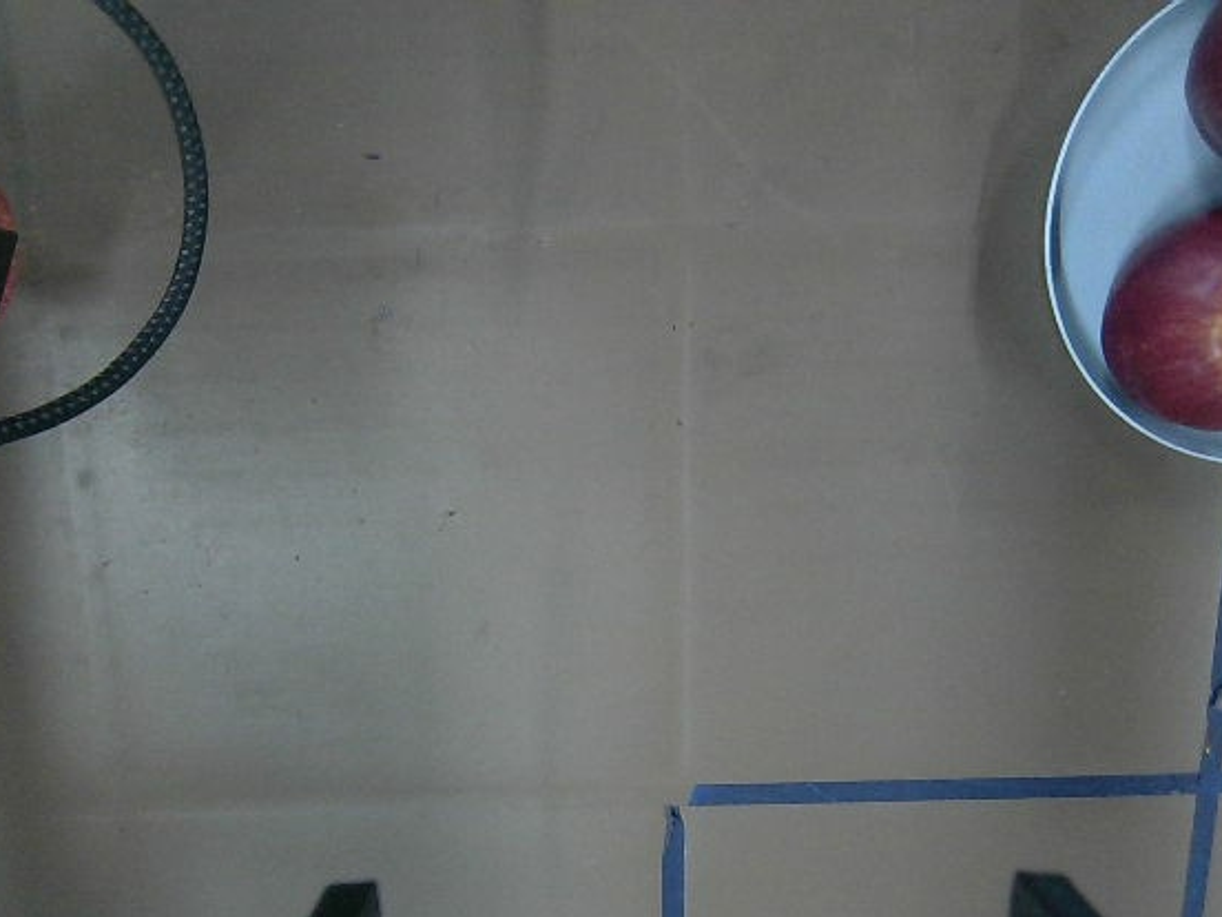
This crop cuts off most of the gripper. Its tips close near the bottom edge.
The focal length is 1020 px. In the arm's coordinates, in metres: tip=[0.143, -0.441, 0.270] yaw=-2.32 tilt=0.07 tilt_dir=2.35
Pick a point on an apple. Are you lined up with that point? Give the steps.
Apple: at (1212, 308)
Where the gripper would land: (646, 569)
Error right in the picture ≈ 0.190 m
Error up in the picture ≈ 0.100 m
Picture right, in the arm's axes = (cos(yaw), sin(yaw)) = (cos(-2.32), sin(-2.32)) = (-0.681, -0.732)
Picture up, in the arm's axes = (-sin(yaw), cos(yaw)) = (0.732, -0.681)
Move = error right × picture right + error up × picture up = 0.190 × (-0.681, -0.732) + 0.100 × (0.732, -0.681) = (-0.056, -0.207) m
New position = tip + move = (0.143, -0.441) + (-0.056, -0.207) = (0.087, -0.648) m
Length of the move = √((-0.056)² + (-0.207)²) = 0.214 m
Lined up (within 0.02 m)? 0.214 ≥ 0.02, so no
